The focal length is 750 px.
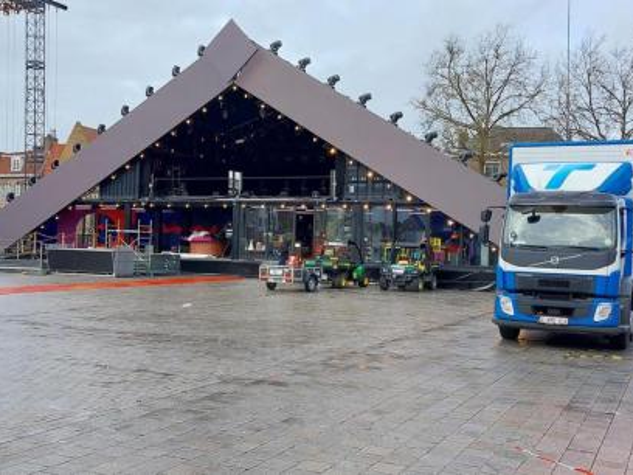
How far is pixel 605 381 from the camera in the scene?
9144 millimetres

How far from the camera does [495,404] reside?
7591 mm

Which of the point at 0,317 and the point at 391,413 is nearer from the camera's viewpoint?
the point at 391,413

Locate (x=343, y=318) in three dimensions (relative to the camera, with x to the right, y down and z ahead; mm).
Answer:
(552, 1656, 15260)

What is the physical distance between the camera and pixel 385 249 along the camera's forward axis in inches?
1045

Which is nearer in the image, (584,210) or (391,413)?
(391,413)

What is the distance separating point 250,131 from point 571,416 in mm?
25621

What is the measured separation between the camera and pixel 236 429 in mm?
6380

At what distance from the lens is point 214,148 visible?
33027 millimetres

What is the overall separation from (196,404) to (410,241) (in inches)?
758

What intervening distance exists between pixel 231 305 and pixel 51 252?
13492mm

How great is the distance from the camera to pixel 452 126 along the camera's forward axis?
148 feet

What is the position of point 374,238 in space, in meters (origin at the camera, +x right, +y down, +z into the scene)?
(2.08, 0.03, 26.82)

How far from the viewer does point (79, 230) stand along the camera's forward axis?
33634 millimetres

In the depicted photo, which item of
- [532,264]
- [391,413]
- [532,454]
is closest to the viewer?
[532,454]

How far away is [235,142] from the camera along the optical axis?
32.7 meters

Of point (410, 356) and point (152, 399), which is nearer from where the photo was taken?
point (152, 399)

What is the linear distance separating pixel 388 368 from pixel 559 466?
4.15 meters

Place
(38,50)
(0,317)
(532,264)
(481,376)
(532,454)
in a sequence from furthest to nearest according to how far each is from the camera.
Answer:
(38,50), (0,317), (532,264), (481,376), (532,454)

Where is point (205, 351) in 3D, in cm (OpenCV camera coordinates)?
(-157, 162, 1065)

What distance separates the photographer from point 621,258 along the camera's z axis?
11.2 metres

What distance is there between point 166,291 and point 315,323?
27.5 feet

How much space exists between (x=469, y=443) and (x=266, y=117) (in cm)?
2427
